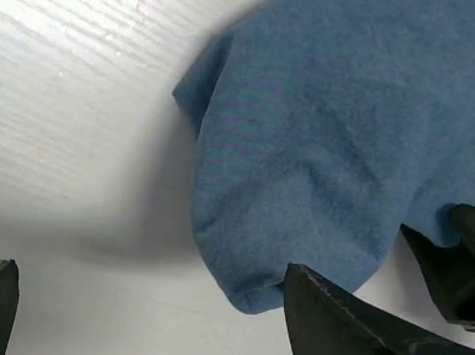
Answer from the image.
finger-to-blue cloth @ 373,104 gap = 16 cm
